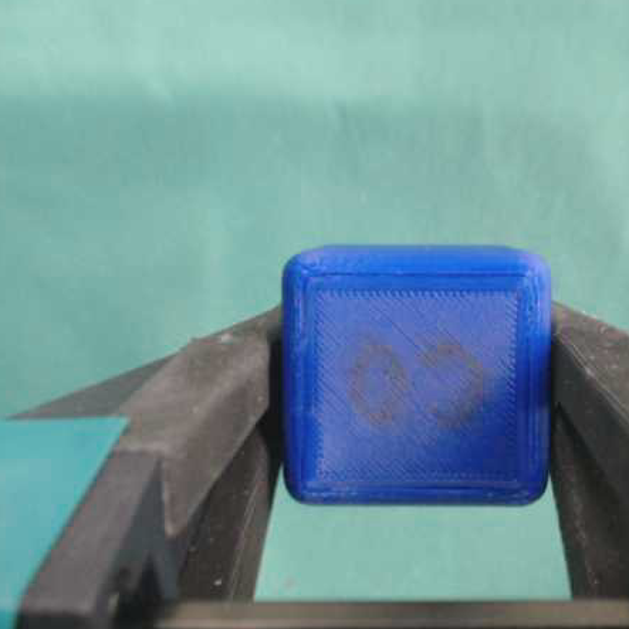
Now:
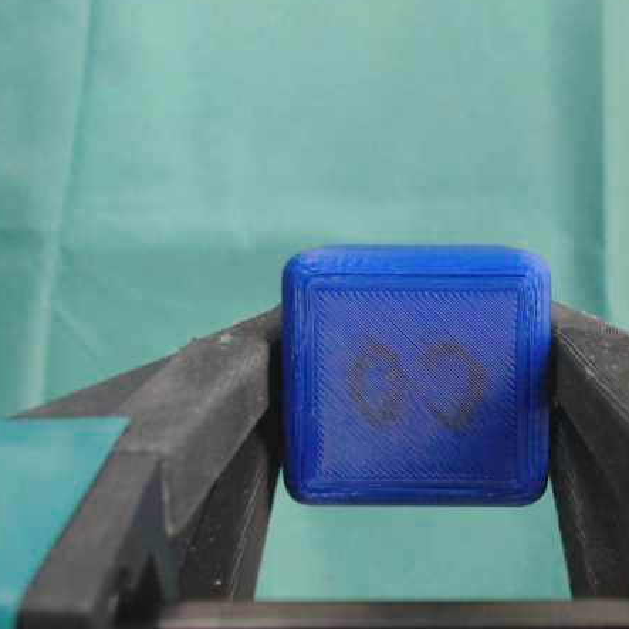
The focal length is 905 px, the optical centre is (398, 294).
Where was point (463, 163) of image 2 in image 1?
out of view
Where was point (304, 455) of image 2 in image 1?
moved
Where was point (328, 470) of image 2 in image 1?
moved
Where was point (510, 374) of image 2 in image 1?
moved
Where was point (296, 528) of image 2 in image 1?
hidden
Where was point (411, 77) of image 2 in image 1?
out of view
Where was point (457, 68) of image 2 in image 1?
out of view
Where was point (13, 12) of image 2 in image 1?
out of view
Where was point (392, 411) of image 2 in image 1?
moved
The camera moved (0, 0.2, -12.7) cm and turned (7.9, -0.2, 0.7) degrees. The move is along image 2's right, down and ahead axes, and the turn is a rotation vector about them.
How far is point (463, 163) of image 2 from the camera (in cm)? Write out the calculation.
Match in image 1: out of view, so can't triangulate
Depth by eye ≈ 41.6 cm
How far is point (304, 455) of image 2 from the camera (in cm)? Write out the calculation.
Match in image 1: it moved, so can't triangulate
Depth by eye ≈ 13.8 cm
